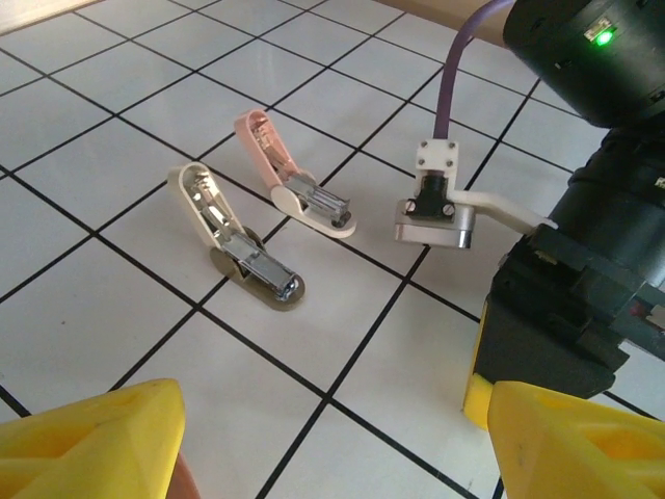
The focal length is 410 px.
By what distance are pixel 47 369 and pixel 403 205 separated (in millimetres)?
220

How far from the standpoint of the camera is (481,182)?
357 millimetres

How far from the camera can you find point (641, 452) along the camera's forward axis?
0.067 m

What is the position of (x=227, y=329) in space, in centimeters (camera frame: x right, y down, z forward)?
(-6.4, 4.8, 25.5)

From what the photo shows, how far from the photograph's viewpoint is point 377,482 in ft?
0.688

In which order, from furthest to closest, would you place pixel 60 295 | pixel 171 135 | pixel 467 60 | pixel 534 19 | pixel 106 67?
pixel 467 60, pixel 106 67, pixel 171 135, pixel 60 295, pixel 534 19

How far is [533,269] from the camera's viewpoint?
184mm

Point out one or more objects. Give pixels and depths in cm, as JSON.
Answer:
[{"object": "open pink stapler", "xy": [301, 192], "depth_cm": 30.0}]

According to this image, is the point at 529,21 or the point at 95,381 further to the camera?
the point at 95,381

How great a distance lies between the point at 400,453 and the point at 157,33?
495mm

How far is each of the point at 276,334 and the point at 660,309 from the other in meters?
0.190

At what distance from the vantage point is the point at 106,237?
0.289m

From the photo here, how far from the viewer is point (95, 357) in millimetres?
237

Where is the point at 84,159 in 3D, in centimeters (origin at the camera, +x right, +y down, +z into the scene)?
(-20.2, -7.6, 33.5)

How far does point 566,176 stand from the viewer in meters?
0.372

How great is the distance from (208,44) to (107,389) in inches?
15.36

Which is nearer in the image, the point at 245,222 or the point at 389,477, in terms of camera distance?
the point at 389,477

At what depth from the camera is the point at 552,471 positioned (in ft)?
0.226
